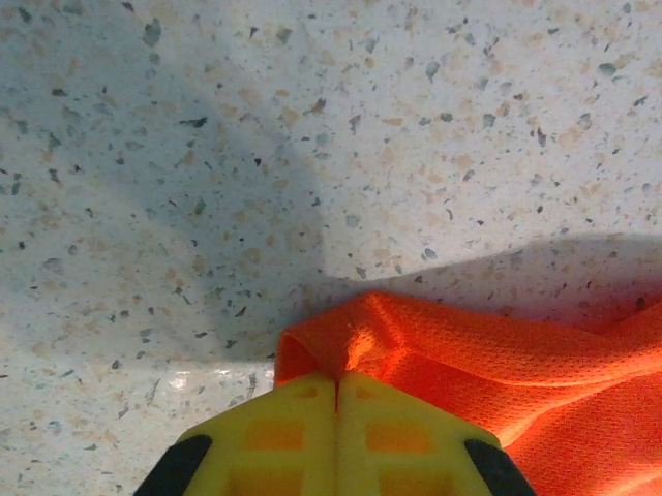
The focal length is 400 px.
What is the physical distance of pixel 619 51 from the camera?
8.7 cm

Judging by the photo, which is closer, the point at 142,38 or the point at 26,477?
the point at 142,38

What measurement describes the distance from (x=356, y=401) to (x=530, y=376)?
0.045m

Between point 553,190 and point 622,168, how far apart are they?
0.018 metres

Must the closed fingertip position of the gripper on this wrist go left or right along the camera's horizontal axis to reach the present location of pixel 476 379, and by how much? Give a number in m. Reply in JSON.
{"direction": "right", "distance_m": 0.035}

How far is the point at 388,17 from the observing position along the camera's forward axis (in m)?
0.077

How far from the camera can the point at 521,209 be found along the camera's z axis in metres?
0.096

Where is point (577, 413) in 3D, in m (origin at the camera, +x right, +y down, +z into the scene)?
(0.071, 0.048, 0.115)

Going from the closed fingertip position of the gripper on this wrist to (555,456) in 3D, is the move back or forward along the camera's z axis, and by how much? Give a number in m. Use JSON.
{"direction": "forward", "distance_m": 0.024}

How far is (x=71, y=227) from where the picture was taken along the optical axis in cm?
8.1

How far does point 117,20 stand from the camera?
7.0cm

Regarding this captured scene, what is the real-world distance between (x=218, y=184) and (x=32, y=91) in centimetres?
3.6

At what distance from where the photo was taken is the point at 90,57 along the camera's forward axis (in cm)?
7.2

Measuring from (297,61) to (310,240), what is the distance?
37 mm

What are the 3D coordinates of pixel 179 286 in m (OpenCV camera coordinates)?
(-0.034, 0.009, 0.089)

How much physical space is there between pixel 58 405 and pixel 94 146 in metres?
0.063

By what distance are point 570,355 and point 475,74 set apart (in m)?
0.067

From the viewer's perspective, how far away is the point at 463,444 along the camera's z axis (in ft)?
0.199

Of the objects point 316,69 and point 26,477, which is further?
point 26,477

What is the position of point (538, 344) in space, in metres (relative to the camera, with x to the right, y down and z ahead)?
(0.048, 0.023, 0.093)

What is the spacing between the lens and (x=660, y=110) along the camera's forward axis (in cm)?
9.3

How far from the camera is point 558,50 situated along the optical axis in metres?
0.085

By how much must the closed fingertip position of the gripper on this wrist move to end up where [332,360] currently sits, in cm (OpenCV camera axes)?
(-0.1, -1.0, -0.5)

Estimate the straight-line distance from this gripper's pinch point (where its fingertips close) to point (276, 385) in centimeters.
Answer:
1.4

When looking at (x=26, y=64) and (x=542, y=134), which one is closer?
(x=26, y=64)
